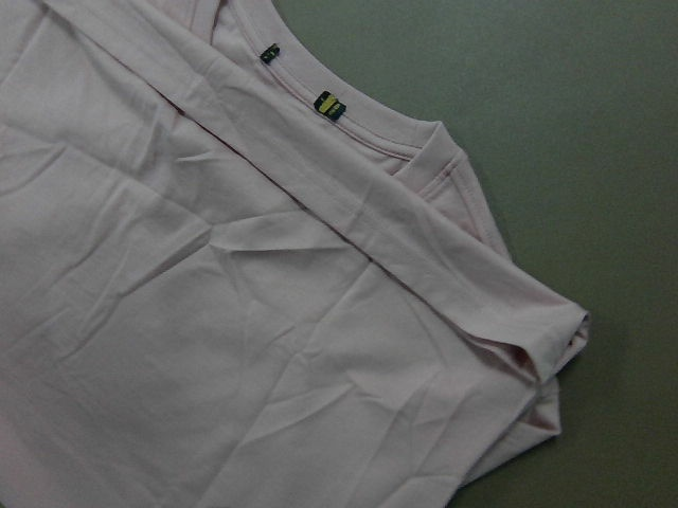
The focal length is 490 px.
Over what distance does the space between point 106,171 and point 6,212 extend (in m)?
0.076

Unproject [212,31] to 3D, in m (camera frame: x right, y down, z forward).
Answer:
(-0.079, -0.136, 0.301)

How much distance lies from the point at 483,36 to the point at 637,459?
9.21 inches

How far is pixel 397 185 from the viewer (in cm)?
27.3

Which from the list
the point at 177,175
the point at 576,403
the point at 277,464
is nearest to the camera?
the point at 576,403

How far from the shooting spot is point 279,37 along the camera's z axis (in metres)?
0.292

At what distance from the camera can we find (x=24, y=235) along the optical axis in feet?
1.036

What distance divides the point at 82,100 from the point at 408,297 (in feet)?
0.797

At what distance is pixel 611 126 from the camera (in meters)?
0.253

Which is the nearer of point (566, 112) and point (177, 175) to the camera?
point (566, 112)

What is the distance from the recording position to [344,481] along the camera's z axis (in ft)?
0.885

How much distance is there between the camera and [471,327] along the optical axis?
10.27 inches

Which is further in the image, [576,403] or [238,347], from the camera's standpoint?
[238,347]

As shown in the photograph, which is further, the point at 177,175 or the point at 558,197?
the point at 177,175

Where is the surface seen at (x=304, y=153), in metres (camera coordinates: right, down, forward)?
(-0.021, -0.057, 0.285)

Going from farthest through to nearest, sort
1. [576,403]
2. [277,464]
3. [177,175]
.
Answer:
[177,175] → [277,464] → [576,403]

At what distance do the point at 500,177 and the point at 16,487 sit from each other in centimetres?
34.4

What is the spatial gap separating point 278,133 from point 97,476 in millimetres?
234

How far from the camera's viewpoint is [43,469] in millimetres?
301

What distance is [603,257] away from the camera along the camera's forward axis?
0.251 meters

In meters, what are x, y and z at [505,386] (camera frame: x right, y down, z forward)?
(0.087, 0.070, 0.256)

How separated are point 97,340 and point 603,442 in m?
0.290

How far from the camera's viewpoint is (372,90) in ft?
0.916
